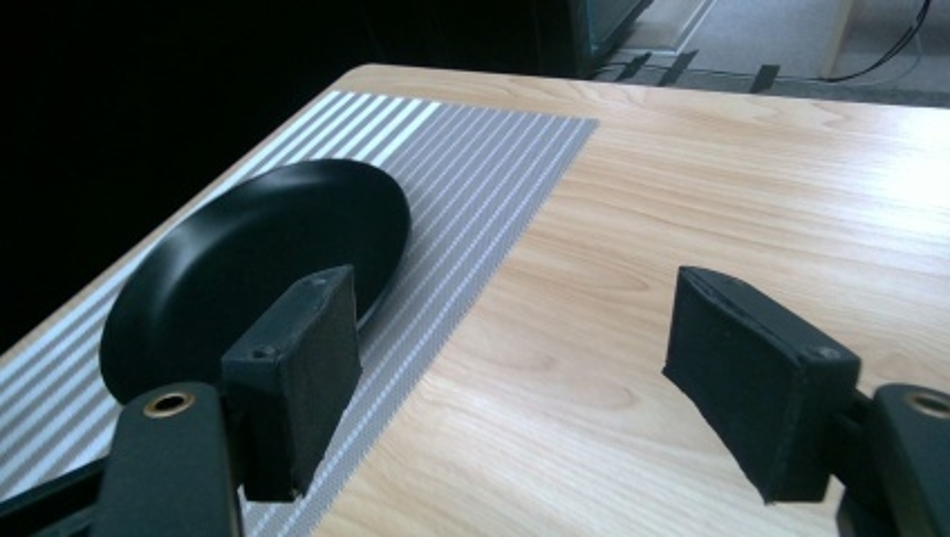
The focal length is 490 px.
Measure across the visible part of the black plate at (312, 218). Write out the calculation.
Real span ≈ 20.7 cm
Edge pixels: (100, 336), (407, 209)
Span in pixels = sqrt((407 - 100)^2 + (336 - 209)^2) = 332 px
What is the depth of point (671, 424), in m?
0.209
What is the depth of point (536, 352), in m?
0.249
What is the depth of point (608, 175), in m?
0.321
